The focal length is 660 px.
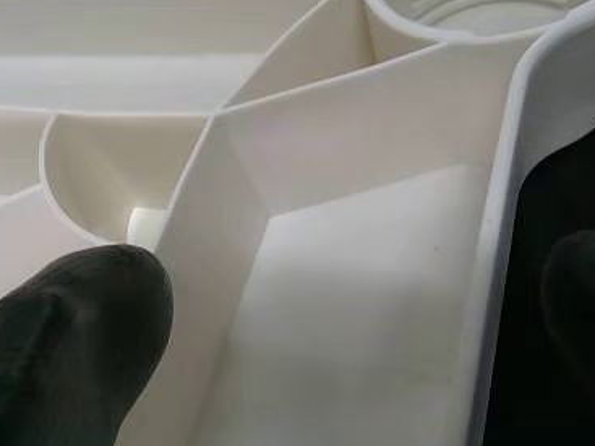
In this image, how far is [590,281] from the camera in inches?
3.36

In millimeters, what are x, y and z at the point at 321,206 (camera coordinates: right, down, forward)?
(6, -4, 165)

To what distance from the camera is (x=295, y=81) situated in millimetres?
167

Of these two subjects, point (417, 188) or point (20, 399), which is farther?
point (417, 188)

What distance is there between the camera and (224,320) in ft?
0.502

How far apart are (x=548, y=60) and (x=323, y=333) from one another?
0.241 ft

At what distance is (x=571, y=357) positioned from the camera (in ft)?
0.309

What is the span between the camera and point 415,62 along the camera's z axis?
0.447ft

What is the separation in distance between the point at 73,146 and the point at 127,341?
0.088 m

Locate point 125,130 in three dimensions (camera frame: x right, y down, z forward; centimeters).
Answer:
(-4.3, -2.3, 16.3)

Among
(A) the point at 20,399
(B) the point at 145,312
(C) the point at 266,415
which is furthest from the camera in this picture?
(C) the point at 266,415

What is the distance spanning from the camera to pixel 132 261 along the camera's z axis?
9.8 centimetres

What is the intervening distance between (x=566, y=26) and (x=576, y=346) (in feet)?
0.214

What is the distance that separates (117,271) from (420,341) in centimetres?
6.9

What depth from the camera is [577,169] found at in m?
0.168

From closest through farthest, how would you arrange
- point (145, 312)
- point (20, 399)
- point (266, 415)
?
point (20, 399) < point (145, 312) < point (266, 415)

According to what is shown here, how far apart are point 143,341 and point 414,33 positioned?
88mm

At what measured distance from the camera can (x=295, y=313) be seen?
0.153 m

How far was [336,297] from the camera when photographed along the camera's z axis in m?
0.153

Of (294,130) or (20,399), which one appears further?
(294,130)

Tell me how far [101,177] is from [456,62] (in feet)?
0.296

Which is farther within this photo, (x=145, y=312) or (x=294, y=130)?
(x=294, y=130)

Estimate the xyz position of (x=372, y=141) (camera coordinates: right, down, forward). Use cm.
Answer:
(1.7, -1.9, 15.3)
